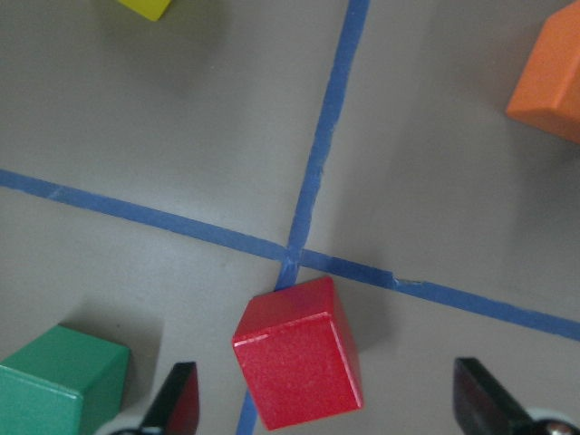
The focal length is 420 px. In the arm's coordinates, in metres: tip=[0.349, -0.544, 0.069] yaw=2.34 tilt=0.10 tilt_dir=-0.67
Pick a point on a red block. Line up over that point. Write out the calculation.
Red block: at (293, 342)
Where the gripper would land: (324, 341)
Error right in the picture ≈ -0.014 m
Error up in the picture ≈ 0.000 m
Picture right, in the arm's axes = (cos(yaw), sin(yaw)) = (cos(2.34), sin(2.34)) = (-0.696, 0.718)
Picture up, in the arm's axes = (-sin(yaw), cos(yaw)) = (-0.718, -0.696)
Move = error right × picture right + error up × picture up = -0.014 × (-0.696, 0.718) + 0.000 × (-0.718, -0.696) = (0.010, -0.010) m
New position = tip + move = (0.349, -0.544) + (0.010, -0.010) = (0.359, -0.554) m
Distance to move = √(0.010² + (-0.010)²) = 0.014 m
Already lined up (within 0.02 m)? 0.014 < 0.02, so yes
